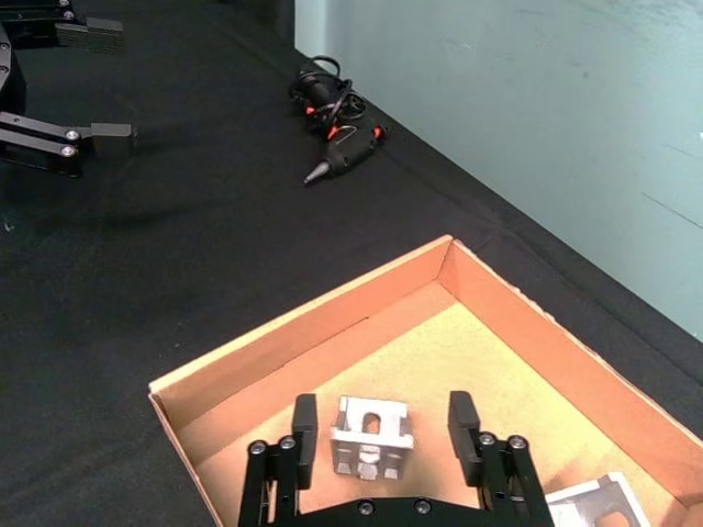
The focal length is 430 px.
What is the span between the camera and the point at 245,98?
0.46 meters

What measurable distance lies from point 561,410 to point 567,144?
471 mm

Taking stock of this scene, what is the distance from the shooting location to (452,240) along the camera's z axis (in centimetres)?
29.0

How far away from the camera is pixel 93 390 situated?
219 mm

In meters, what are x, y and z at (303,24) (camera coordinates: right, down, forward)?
(-0.097, -0.497, 0.890)

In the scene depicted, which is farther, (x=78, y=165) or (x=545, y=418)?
(x=545, y=418)

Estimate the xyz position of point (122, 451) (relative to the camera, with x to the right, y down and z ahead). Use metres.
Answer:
(-0.107, 0.088, 0.202)

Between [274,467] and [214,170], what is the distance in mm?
284

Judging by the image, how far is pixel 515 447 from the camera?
13.4cm

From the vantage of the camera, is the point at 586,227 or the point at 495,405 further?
the point at 586,227

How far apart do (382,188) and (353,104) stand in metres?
0.08

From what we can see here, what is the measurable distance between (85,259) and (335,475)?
0.20 metres

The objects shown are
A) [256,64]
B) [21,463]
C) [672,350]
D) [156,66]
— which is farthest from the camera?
[256,64]

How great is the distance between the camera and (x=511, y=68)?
636 millimetres

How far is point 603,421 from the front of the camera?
24.8cm

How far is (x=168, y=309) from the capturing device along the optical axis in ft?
0.85

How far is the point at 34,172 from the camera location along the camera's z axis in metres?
0.32
